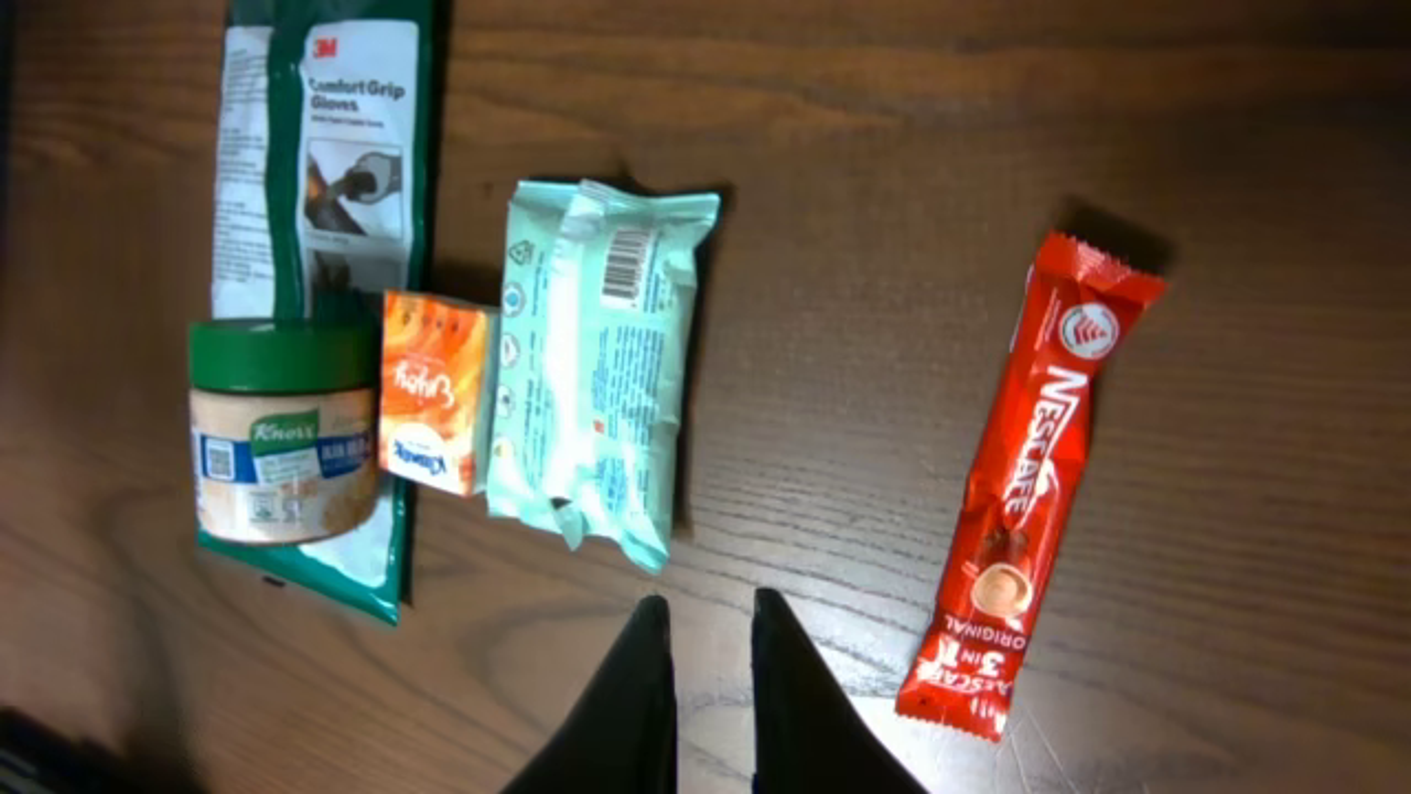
If this photo were rotated 180 degrees, which side would the small orange box at (437, 331) be on, right or left? Return JSON. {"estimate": "right"}
Which one, the red packet at (1090, 296) or the blue-green packet at (600, 243), is not the rightmost of the two? Return JSON. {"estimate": "the blue-green packet"}
